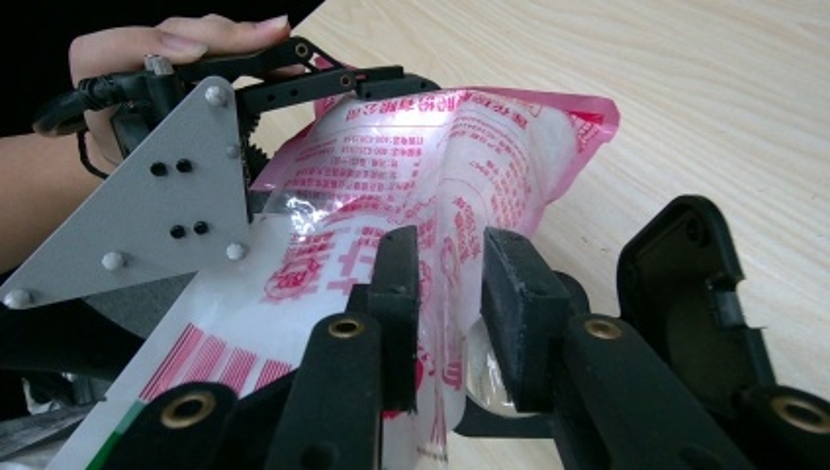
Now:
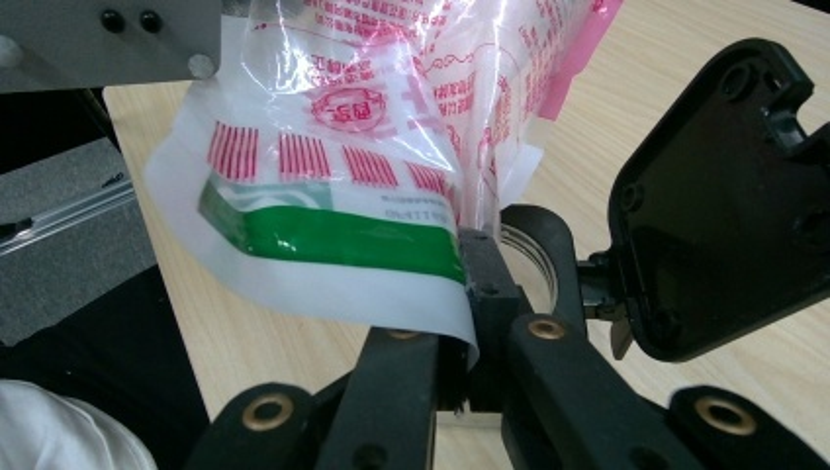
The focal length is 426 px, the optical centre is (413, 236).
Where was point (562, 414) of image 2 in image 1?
on the gripper
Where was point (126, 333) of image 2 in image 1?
hidden
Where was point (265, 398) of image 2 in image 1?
on the gripper
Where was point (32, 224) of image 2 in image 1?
hidden
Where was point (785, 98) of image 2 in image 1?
[723, 280]
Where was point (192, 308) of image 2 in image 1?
hidden
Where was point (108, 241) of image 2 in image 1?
hidden
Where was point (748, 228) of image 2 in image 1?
[704, 367]
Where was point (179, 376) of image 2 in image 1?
hidden
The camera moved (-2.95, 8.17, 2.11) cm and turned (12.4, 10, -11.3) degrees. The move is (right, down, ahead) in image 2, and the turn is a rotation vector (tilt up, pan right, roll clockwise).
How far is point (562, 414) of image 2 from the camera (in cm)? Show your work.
Match in image 1: it moves with the camera, so can't triangulate
Depth ≈ 5.5 cm
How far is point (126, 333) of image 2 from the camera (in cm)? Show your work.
Match in image 1: hidden, so can't triangulate
Depth ≈ 32.4 cm
